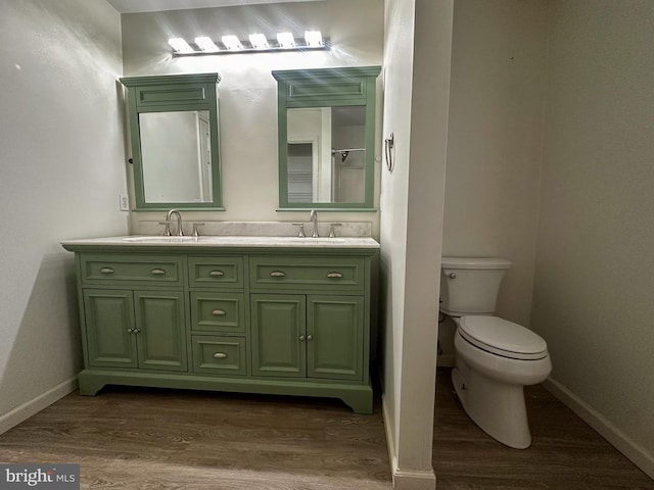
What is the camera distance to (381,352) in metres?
1.57

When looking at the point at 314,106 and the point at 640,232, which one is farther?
the point at 314,106

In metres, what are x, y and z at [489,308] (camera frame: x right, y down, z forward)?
(0.95, 0.37, 1.56)

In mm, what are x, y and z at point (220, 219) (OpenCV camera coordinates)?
(-747, -175, 1873)

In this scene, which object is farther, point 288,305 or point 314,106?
point 314,106

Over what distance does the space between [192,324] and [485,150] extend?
1972 mm

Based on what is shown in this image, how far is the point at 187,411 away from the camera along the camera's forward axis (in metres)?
1.38

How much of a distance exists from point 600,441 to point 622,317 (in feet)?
1.86

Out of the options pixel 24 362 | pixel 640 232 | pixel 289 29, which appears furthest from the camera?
pixel 289 29

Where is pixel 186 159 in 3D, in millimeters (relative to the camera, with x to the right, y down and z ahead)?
(-971, -590, 1850)

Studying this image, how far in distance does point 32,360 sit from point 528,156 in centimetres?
294

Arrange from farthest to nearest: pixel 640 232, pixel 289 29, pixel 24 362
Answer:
pixel 289 29 → pixel 24 362 → pixel 640 232

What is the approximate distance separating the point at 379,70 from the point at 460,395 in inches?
76.2

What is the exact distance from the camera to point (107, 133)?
1.75 metres

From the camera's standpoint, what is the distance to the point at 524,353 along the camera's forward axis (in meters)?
1.11

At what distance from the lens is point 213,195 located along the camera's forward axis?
1.84 m

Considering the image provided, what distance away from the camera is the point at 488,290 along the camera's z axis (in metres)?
1.55

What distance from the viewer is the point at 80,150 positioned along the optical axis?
5.12 feet

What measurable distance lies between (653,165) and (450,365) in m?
1.41

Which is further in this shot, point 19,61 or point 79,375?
point 79,375

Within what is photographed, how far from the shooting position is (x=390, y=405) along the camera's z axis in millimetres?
1194

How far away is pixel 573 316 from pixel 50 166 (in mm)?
2862

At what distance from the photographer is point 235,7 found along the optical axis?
174 centimetres
